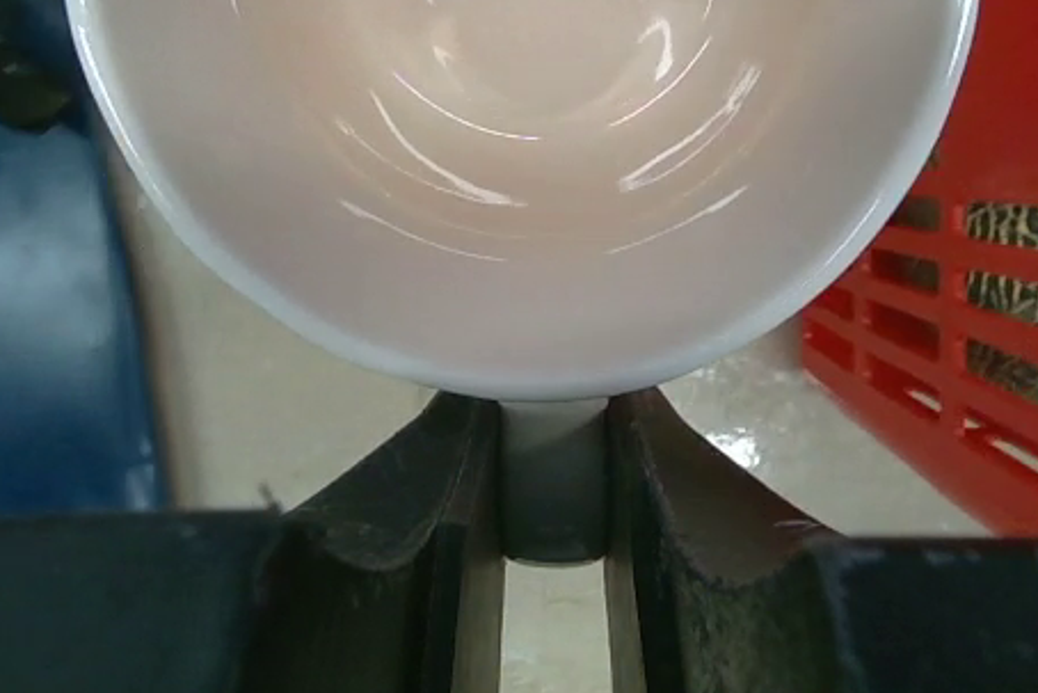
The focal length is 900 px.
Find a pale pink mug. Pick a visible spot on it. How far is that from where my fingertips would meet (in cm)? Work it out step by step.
Where the fingertips would meet: pixel (556, 367), depth ≈ 14.9 cm
Pale pink mug: pixel (513, 40), depth ≈ 12.8 cm
Ahead = object depth - fingertip depth = 12.8 - 14.9 = -2.1 cm
Right of the fingertips ≈ -0.6 cm
Down from the fingertips ≈ -4.9 cm
Total distance = sqrt(ahead^2 + right^2 + down^2) = sqrt((-2.1)^2 + (-0.6)^2 + (-4.9)^2) = 5.4 cm
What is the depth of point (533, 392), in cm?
9.8
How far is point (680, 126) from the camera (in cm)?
12.4
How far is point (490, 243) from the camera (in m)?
0.117
